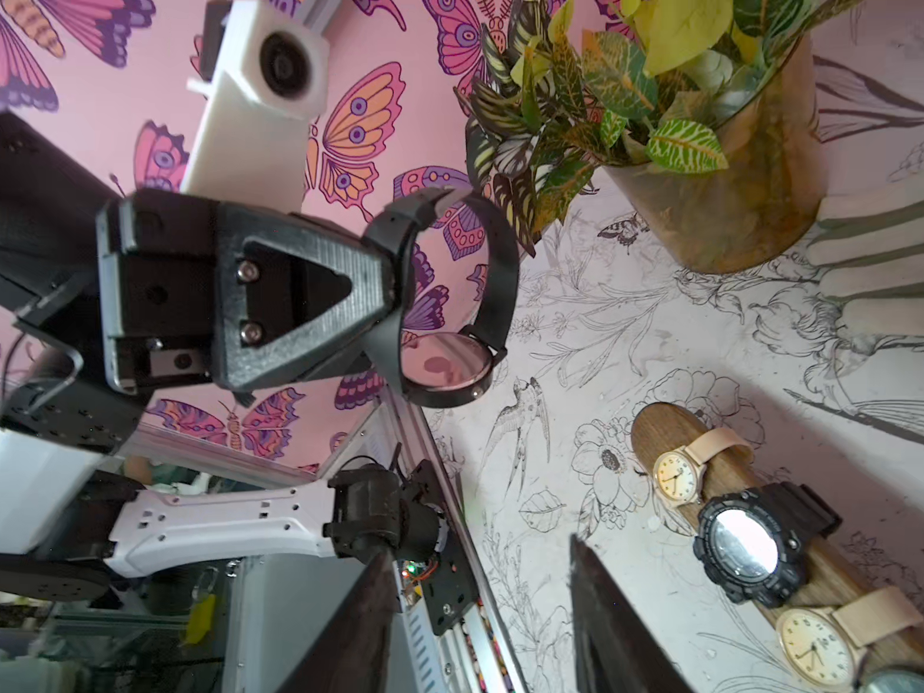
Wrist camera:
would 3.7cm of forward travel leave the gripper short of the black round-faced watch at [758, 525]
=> Yes.
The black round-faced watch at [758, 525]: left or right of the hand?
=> Right.
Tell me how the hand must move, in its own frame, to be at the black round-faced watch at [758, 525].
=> 15.0cm to the right, 9.0cm down, 9.1cm forward.
